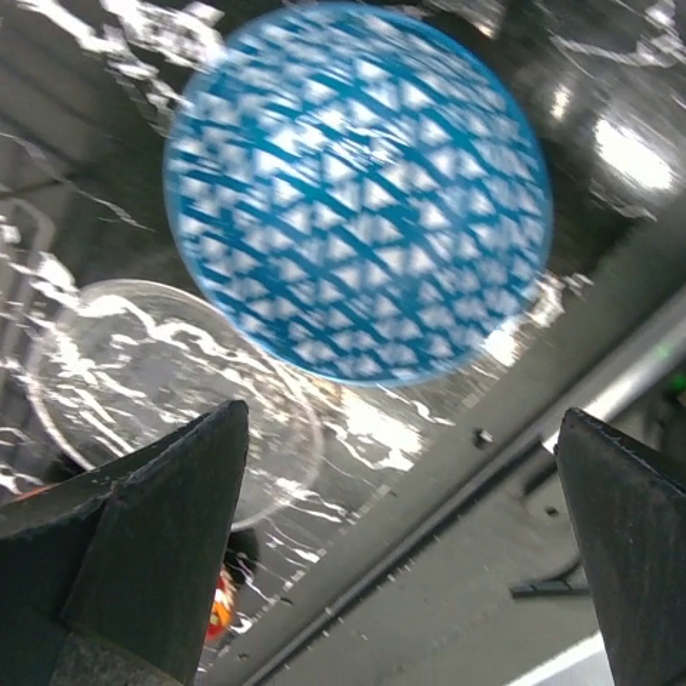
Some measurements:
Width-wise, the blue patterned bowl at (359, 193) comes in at 4.5 in.
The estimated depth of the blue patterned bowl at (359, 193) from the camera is 8.5 in.
